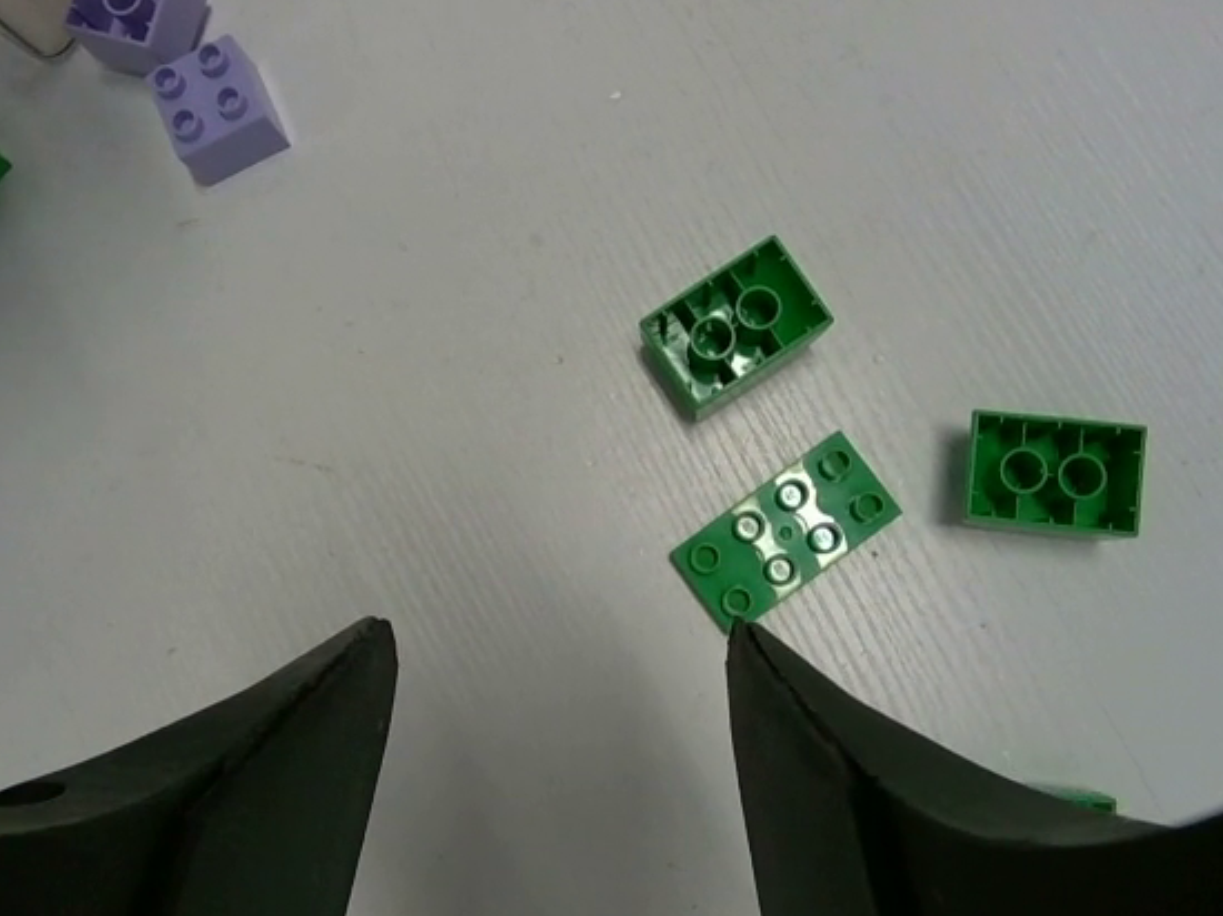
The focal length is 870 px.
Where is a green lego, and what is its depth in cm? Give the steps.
Location: (1048, 474)
Opposite edges: (1051, 530), (1060, 420)
Span in the image = sqrt((1060 - 1051)^2 + (530 - 420)^2) = 110 px
Physical span: about 3.2 cm
Distance from the camera = focal length * physical span / span in the image = 870 * 3.2 / 110 = 25.3 cm
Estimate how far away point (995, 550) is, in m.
0.264
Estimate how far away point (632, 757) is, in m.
0.270
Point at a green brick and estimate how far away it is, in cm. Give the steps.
Location: (826, 503)
Opposite edges: (697, 597), (872, 471)
Span in the image = sqrt((872 - 697)^2 + (597 - 471)^2) = 216 px
Physical span: about 6.4 cm
Distance from the camera = focal length * physical span / span in the image = 870 * 6.4 / 216 = 25.8 cm
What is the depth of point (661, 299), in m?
0.278
